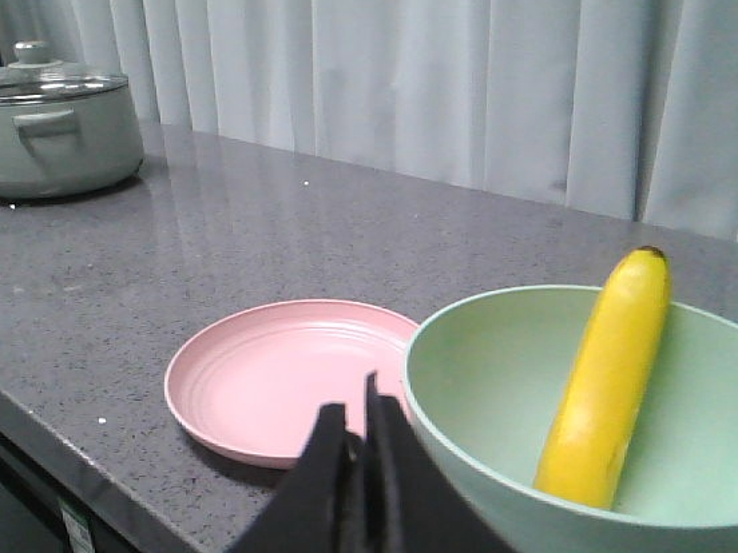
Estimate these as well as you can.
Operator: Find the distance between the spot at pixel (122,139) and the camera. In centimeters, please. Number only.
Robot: 92.2
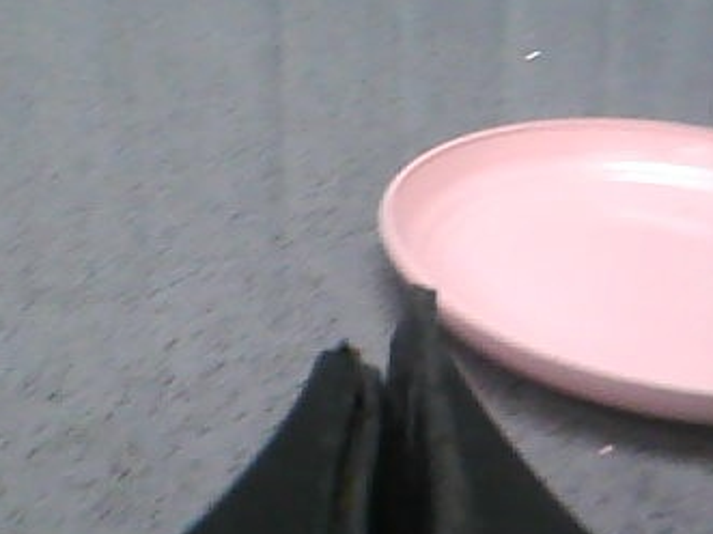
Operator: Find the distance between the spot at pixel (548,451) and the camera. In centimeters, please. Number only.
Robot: 29.0
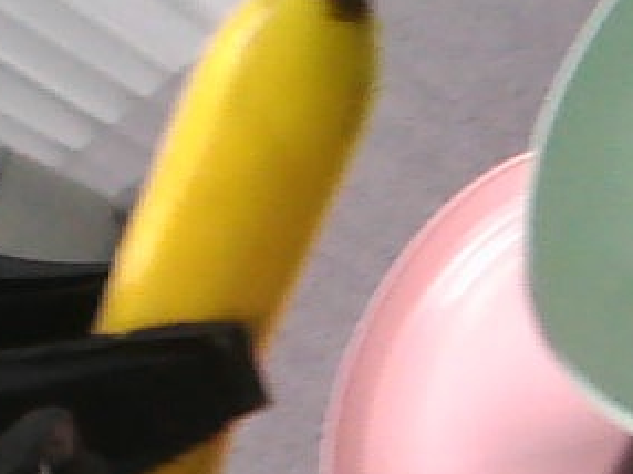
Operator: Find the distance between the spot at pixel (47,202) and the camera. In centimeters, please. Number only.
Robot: 95.9
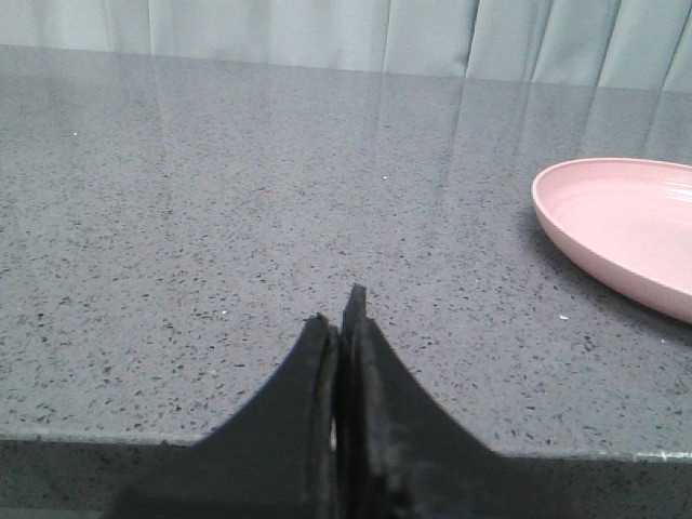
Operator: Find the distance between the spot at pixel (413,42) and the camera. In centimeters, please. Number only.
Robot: 72.4
